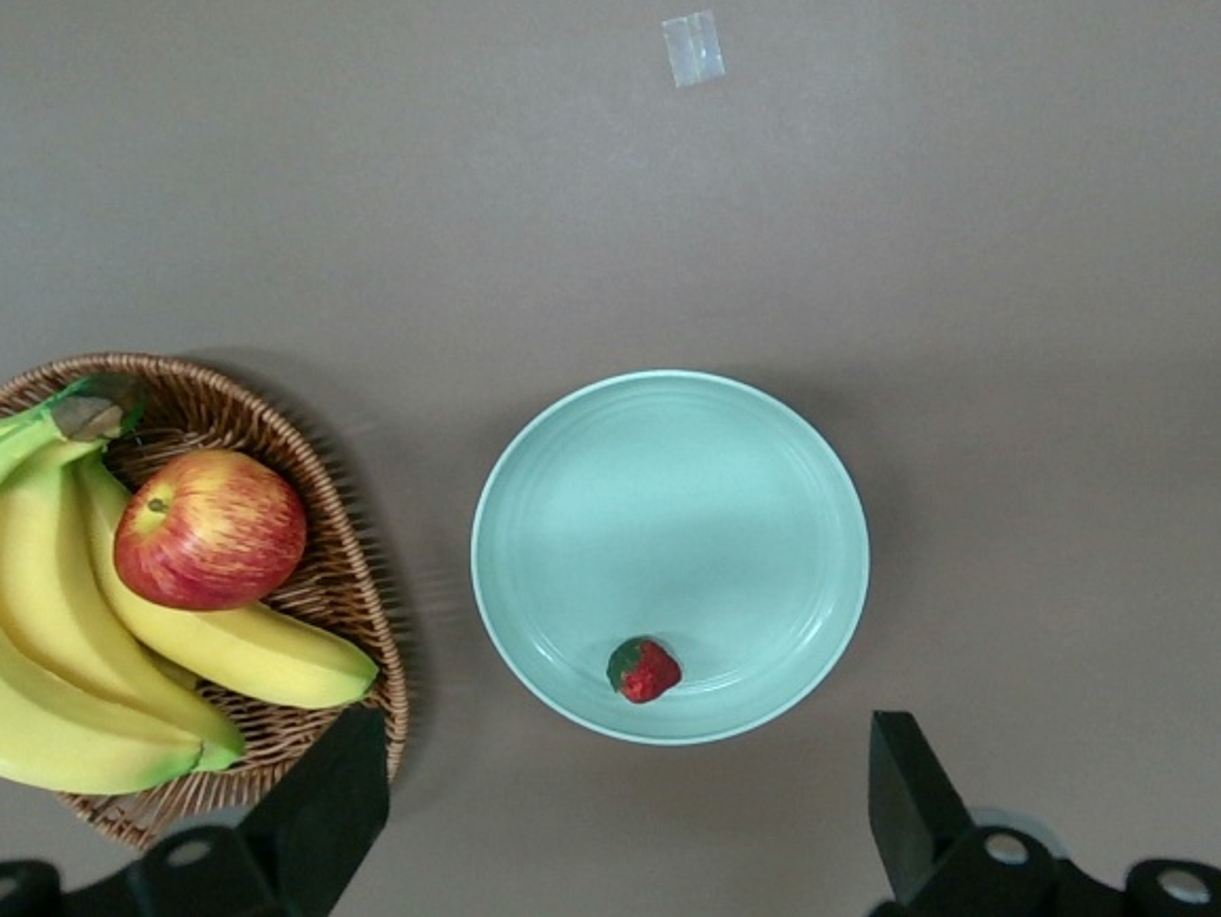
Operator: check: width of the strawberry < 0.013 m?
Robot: no
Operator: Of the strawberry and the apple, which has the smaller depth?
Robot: apple
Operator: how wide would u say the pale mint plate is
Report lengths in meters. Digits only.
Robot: 0.196
